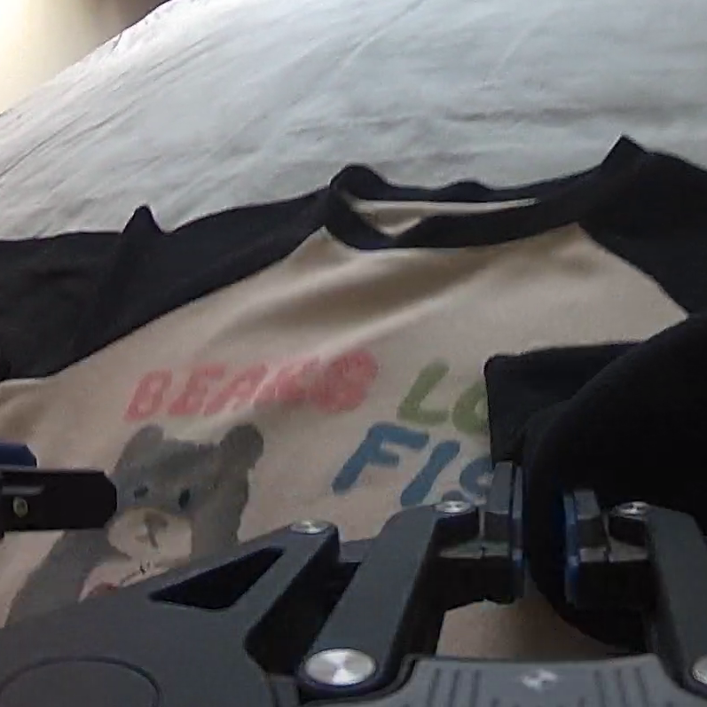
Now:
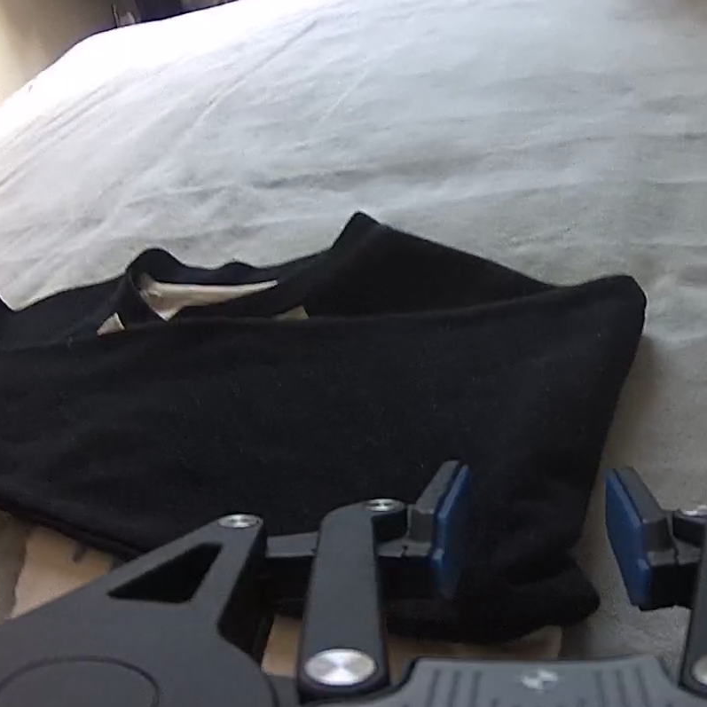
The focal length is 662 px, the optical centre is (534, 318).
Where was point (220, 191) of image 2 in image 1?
[406, 121]
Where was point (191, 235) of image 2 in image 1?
[386, 160]
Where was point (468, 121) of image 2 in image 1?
[670, 73]
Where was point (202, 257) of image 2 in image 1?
[415, 178]
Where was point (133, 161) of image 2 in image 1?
[277, 97]
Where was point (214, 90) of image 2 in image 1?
[350, 38]
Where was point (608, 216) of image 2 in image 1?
out of view
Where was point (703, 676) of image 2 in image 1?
on the gripper
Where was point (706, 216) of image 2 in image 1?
out of view
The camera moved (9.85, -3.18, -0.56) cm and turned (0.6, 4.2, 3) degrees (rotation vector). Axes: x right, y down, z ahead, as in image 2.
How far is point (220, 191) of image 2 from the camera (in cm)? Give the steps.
In image 1: (406, 121)
Lens distortion: too large to triangulate
Estimated depth: about 42.8 cm
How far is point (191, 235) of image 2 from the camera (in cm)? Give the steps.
In image 1: (386, 160)
Lens distortion: too large to triangulate
Estimated depth: about 37.9 cm
